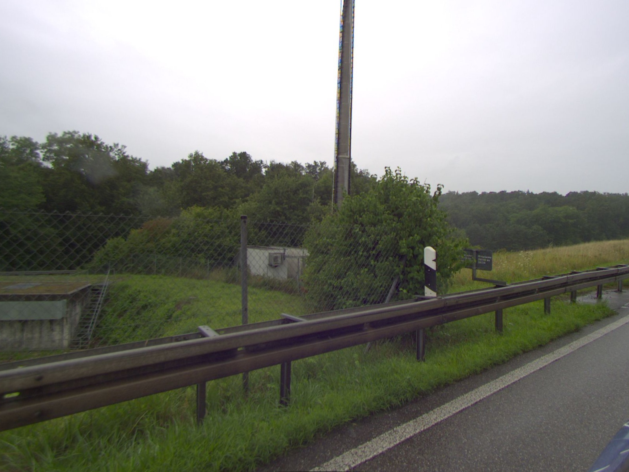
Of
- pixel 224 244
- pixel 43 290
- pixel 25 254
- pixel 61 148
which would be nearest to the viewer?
pixel 43 290

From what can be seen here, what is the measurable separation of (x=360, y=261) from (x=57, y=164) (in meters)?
68.9

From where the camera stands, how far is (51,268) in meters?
52.2

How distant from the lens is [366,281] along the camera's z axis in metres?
5.64

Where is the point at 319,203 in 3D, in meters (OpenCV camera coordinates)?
(0.62, -3.53, 43.40)

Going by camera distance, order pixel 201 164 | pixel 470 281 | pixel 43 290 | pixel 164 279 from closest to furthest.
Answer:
pixel 470 281, pixel 43 290, pixel 164 279, pixel 201 164

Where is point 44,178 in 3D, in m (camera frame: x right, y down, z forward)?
(-38.41, -7.89, 56.38)

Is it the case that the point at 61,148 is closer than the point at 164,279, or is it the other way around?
the point at 164,279

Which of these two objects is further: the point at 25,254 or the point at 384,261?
the point at 25,254

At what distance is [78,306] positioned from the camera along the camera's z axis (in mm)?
24616

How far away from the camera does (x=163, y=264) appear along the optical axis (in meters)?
33.3

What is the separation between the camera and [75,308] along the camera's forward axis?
24077mm

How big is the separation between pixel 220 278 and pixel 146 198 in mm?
33704

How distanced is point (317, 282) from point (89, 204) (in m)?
56.1

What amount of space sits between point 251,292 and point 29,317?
12.6 m

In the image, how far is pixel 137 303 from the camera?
2619 centimetres

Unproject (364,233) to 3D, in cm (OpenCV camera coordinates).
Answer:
(83, -4, 651)

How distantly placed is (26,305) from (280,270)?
18296 mm

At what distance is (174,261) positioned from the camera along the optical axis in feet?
110

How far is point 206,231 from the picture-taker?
34948mm

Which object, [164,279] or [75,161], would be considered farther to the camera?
[75,161]

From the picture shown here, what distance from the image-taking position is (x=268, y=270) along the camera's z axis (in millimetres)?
34214

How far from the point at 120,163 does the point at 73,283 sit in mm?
37490
